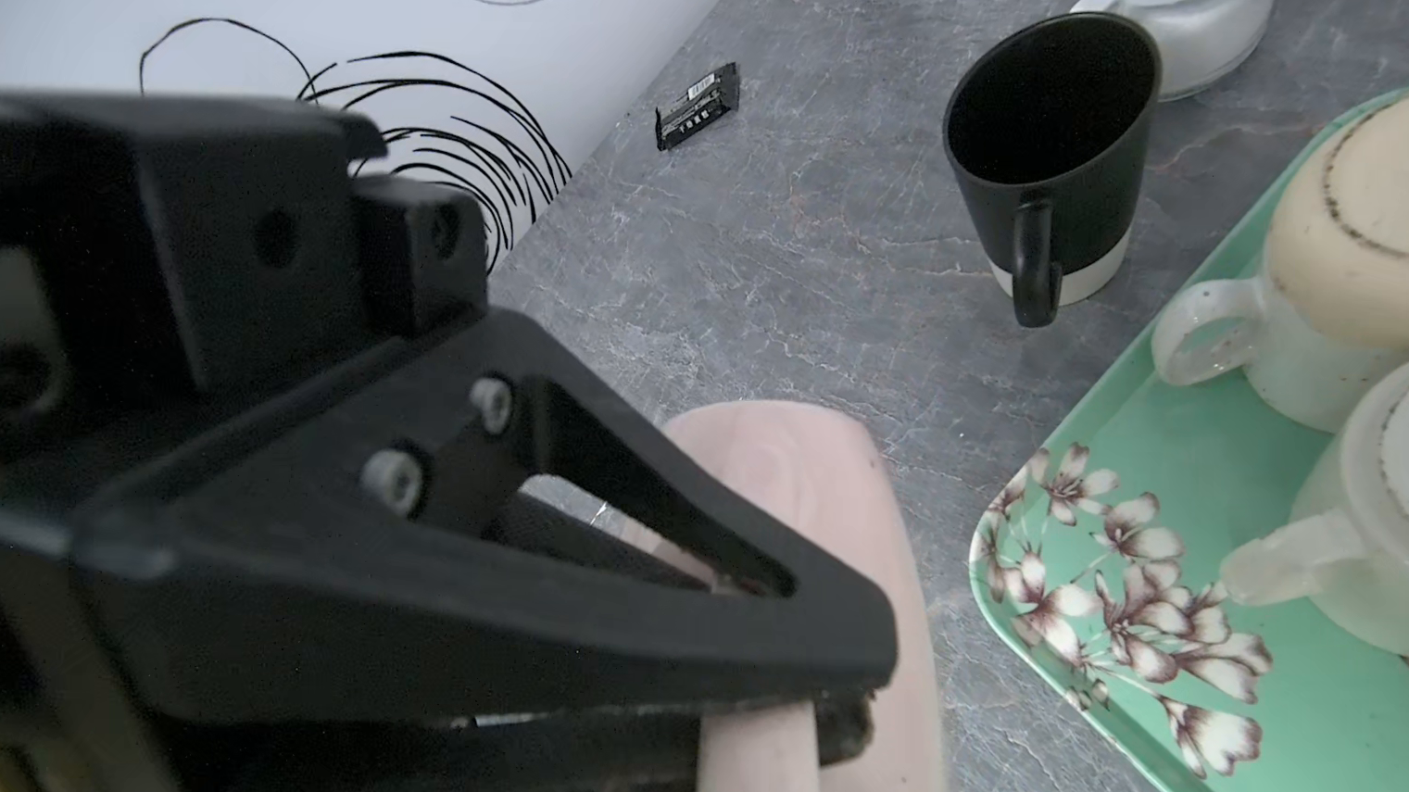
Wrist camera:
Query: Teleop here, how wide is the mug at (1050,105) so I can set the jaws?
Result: 3.4in
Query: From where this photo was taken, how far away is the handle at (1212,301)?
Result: 9.9in
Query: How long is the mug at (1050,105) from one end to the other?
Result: 5.0in
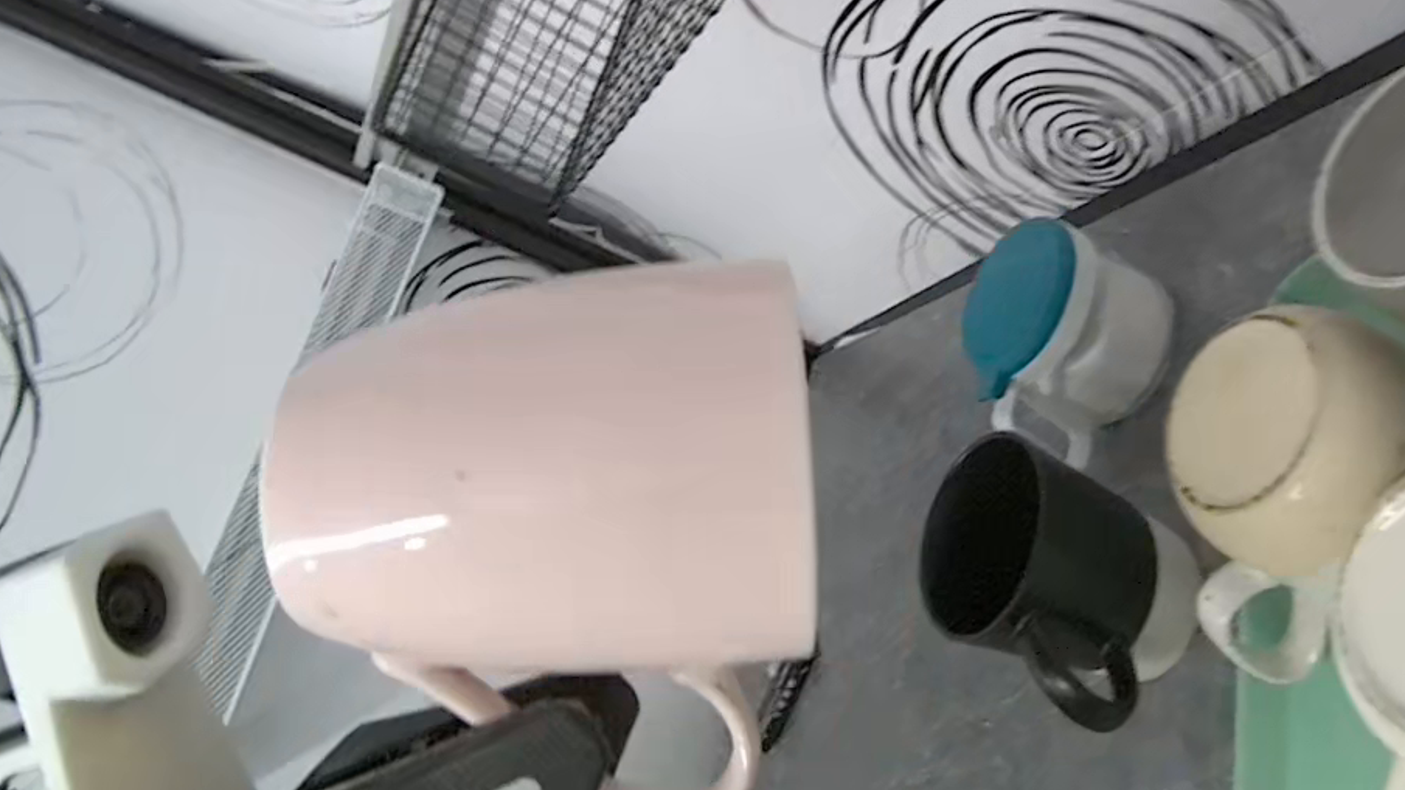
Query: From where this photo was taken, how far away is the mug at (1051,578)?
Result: 16.7in
